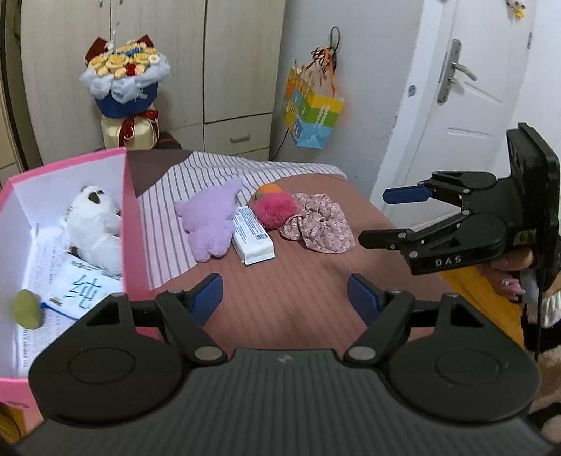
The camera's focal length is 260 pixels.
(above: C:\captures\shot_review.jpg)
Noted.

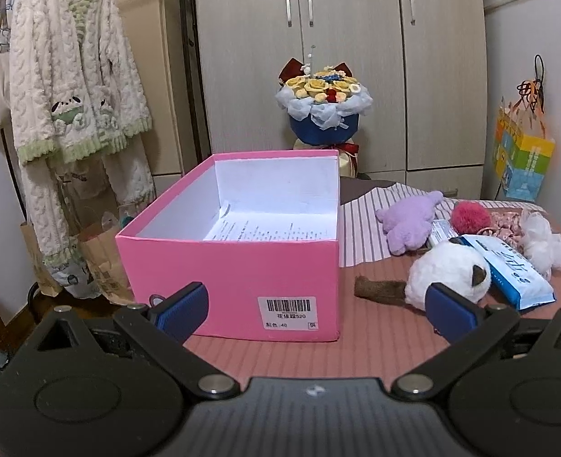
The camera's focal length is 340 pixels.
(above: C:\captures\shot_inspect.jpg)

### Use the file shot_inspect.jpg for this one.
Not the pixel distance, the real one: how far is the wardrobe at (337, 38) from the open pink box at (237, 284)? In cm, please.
98.4

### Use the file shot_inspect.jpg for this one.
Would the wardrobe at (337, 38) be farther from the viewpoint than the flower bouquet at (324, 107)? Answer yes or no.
Yes.

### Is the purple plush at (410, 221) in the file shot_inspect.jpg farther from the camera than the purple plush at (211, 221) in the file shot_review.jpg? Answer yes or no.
Yes.

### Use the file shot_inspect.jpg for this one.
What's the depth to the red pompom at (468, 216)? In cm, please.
39.1

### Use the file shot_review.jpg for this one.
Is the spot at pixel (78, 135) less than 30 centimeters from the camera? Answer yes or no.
No.

